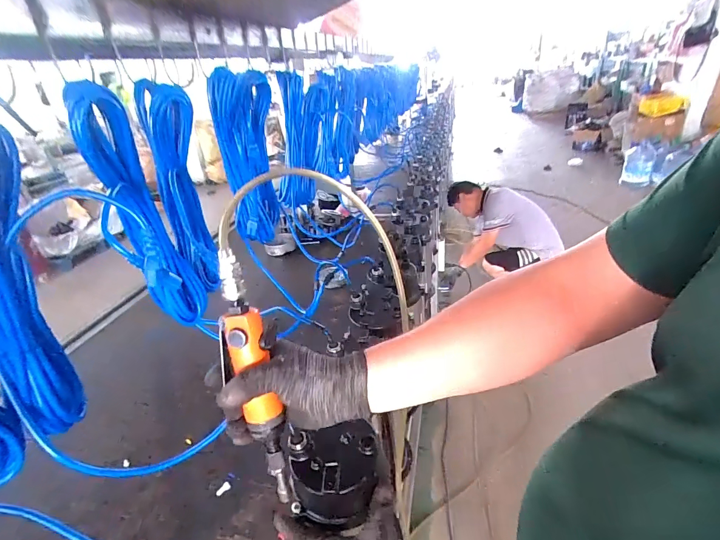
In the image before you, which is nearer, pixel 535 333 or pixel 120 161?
pixel 535 333

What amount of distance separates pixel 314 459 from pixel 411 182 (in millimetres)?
1157

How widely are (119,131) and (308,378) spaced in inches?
15.46

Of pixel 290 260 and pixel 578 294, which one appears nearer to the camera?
pixel 578 294

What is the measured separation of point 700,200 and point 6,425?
2.210 ft

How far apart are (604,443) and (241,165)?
2.632ft

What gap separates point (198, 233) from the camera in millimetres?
651

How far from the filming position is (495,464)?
4.657 ft

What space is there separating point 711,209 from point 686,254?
40 millimetres

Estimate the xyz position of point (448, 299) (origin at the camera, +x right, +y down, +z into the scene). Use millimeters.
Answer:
(561, 186, 2314)

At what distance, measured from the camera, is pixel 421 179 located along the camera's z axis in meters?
1.43

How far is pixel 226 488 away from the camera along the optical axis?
67.8cm

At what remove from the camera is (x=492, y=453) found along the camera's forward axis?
1432mm

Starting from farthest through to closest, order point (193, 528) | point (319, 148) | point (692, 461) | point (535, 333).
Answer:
point (319, 148)
point (193, 528)
point (535, 333)
point (692, 461)

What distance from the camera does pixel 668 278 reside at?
305 millimetres

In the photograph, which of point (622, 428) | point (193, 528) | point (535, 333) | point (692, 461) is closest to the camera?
point (692, 461)

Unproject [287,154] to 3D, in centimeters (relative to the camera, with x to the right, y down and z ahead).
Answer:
(-24.6, -39.2, 124.3)

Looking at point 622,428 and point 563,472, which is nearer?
point 622,428

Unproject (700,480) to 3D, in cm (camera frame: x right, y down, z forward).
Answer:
(20.3, 12.5, 21.9)

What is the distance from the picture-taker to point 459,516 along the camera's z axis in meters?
1.34

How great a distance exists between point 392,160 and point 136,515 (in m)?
1.94

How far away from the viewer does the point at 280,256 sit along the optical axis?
5.242ft

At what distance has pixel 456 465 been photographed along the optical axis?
1.41 metres
